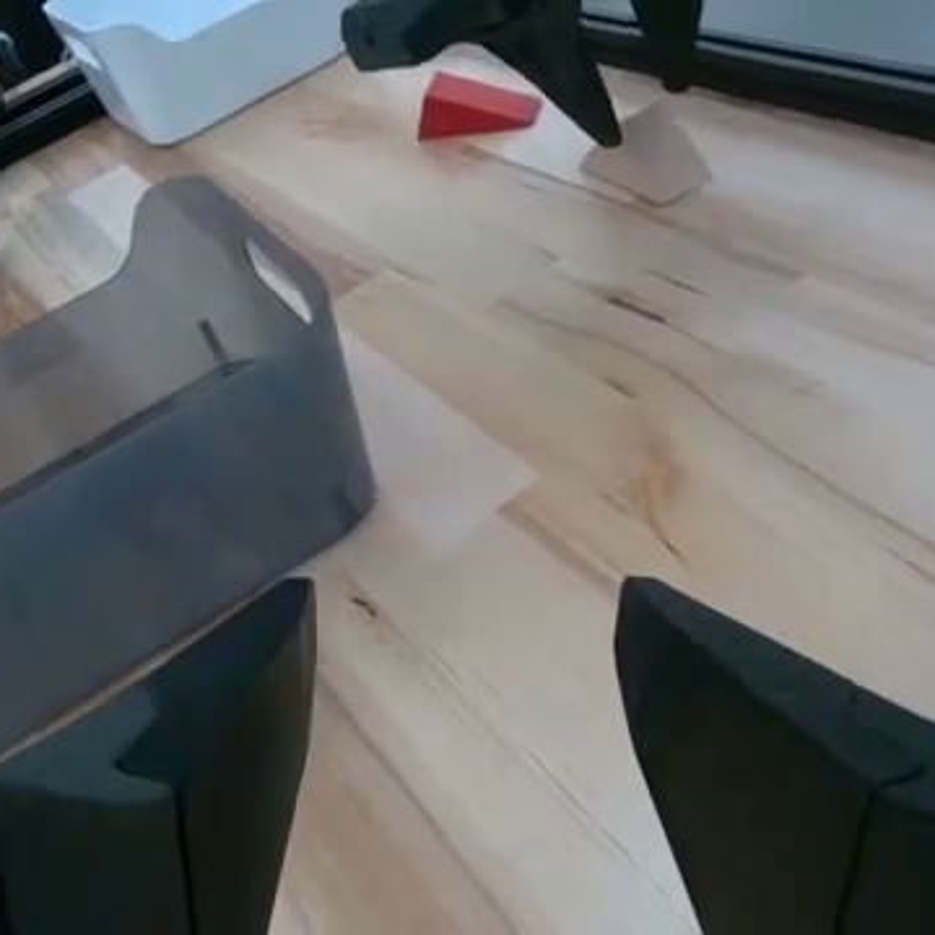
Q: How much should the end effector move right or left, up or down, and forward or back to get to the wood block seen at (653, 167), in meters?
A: right by 0.110 m, up by 0.051 m and forward by 0.316 m
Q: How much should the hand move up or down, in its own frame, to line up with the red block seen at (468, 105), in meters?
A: up by 0.082 m
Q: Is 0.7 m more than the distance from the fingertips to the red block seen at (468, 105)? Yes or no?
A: yes
